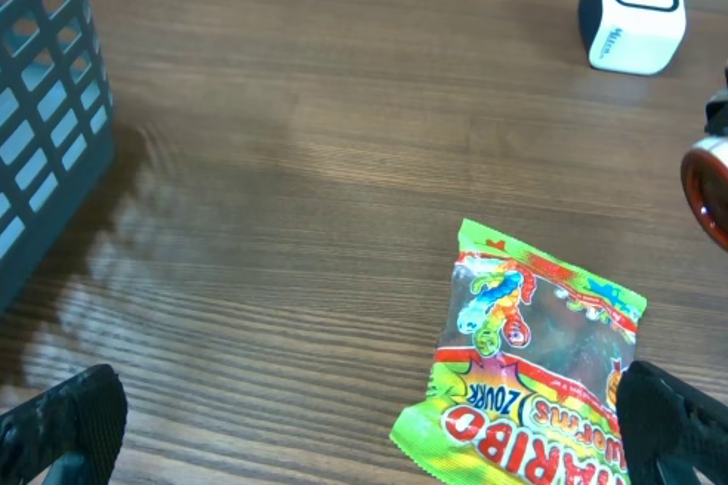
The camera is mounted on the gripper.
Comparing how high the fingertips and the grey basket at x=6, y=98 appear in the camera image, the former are lower.
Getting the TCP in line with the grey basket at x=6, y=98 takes 0.193 meters left and 0.020 meters up.
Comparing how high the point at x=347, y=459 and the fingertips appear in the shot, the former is lower.
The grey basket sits 0.249 meters from the camera.
